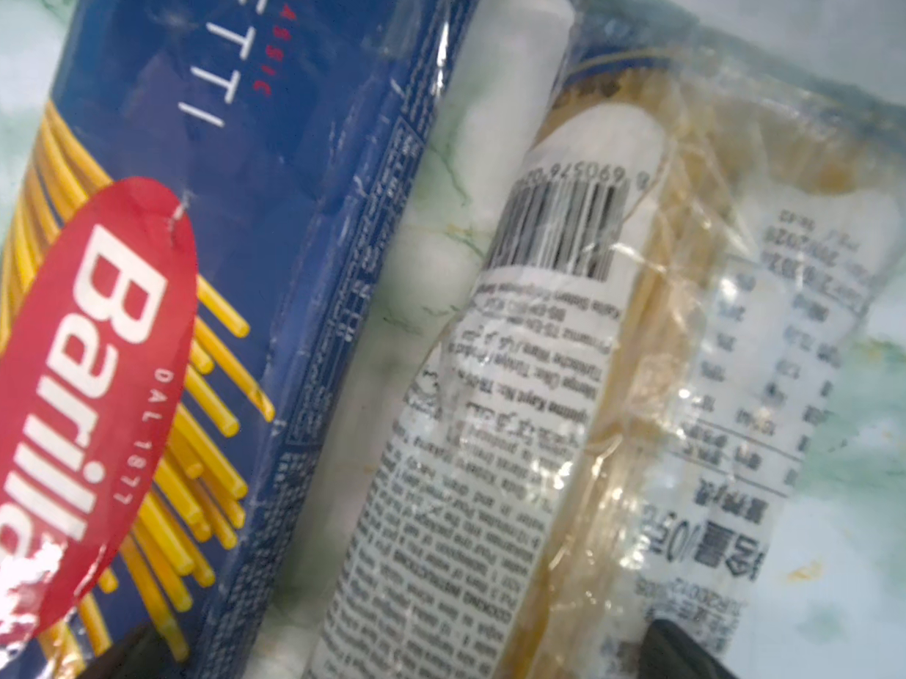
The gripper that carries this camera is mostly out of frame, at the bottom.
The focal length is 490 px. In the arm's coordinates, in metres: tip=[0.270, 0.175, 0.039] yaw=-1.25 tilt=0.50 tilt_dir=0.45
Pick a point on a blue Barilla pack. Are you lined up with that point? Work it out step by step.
Blue Barilla pack: pixel (238, 116)
Spot straight below the gripper: (383, 654)
Offset right in the image ≈ -0.026 m
Offset up in the image ≈ 0.095 m
Image right, in the arm's axes = (cos(yaw), sin(yaw)) = (cos(-1.25), sin(-1.25)) = (0.315, -0.949)
Image up, in the arm's axes = (-sin(yaw), cos(yaw)) = (0.949, 0.315)
Move = offset right × image right + offset up × image up = -0.026 × (0.315, -0.949) + 0.095 × (0.949, 0.315) = (0.082, 0.055) m
Target = tip + move = (0.270, 0.175) + (0.082, 0.055) = (0.352, 0.230) m
Distance to move = √(0.082² + 0.055²) = 0.099 m
Lined up (within 0.02 m)? 0.099 ≥ 0.02, so no
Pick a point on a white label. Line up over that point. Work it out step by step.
White label: pixel (493, 425)
Spot straight below the gripper: (383, 654)
Offset right in the image ≈ 0.021 m
Offset up in the image ≈ 0.041 m
Image right, in the arm's axes = (cos(yaw), sin(yaw)) = (cos(-1.25), sin(-1.25)) = (0.315, -0.949)
Image up, in the arm's axes = (-sin(yaw), cos(yaw)) = (0.949, 0.315)
Move = offset right × image right + offset up × image up = 0.021 × (0.315, -0.949) + 0.041 × (0.949, 0.315) = (0.046, -0.007) m
Target = tip + move = (0.270, 0.175) + (0.046, -0.007) = (0.316, 0.168) m
Distance to move = √(0.046² + (-0.007)²) = 0.047 m
Already lined up (within 0.02 m)? 0.047 ≥ 0.02, so no
